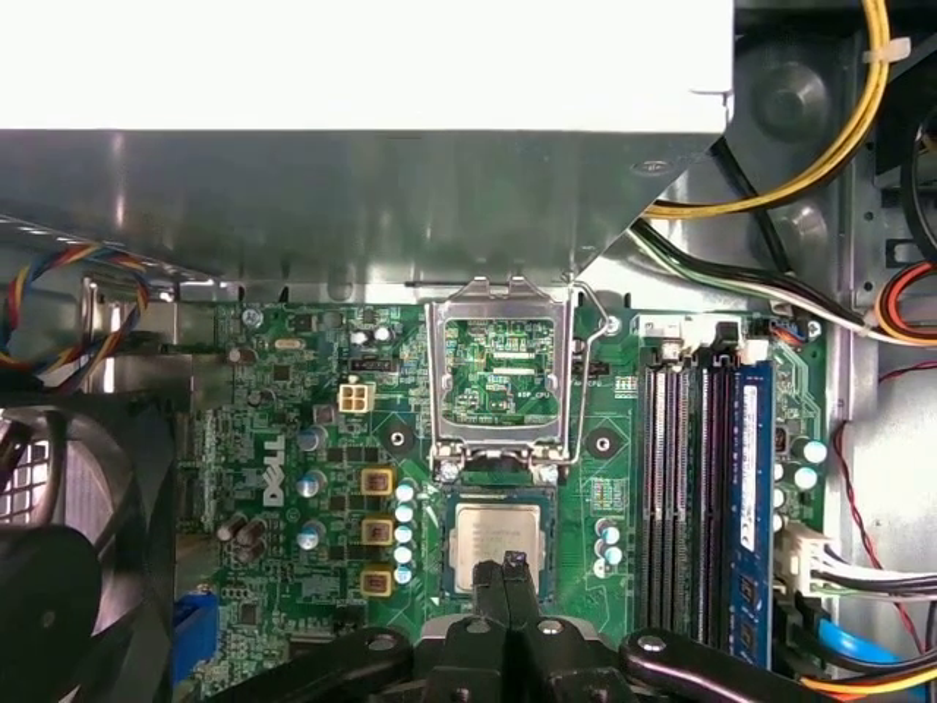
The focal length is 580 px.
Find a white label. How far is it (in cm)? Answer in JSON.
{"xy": [274, 447], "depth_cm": 21.7}
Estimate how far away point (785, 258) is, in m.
0.215
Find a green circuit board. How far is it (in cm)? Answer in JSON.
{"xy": [290, 599], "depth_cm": 21.6}
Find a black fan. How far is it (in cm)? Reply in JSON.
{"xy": [85, 460], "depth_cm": 15.4}
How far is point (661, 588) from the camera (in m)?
0.209
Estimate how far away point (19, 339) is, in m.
0.148
